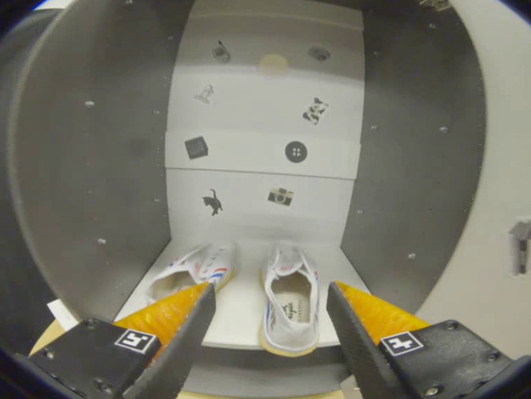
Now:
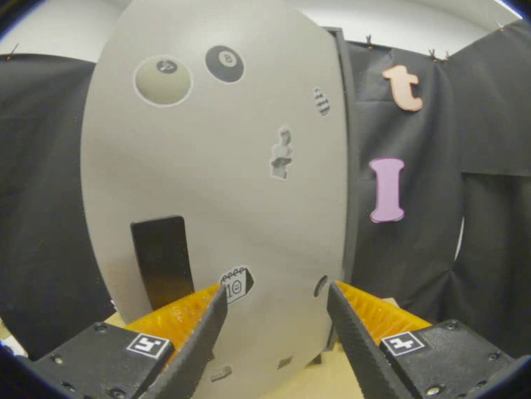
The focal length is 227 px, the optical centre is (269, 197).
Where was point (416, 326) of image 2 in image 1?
on the gripper
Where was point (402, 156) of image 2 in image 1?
hidden
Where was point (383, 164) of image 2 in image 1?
hidden
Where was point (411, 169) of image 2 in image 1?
hidden
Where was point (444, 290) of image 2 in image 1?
hidden
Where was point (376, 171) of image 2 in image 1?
hidden
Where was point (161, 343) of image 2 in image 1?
on the gripper
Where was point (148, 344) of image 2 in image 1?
on the gripper
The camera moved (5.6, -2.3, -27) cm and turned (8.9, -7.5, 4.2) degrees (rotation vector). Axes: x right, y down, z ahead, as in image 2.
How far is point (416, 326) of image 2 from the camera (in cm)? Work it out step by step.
In image 1: it moves with the camera, so can't triangulate
Depth ≈ 7.1 cm
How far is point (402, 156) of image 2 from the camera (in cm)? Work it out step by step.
In image 1: hidden, so can't triangulate
Depth ≈ 81.3 cm
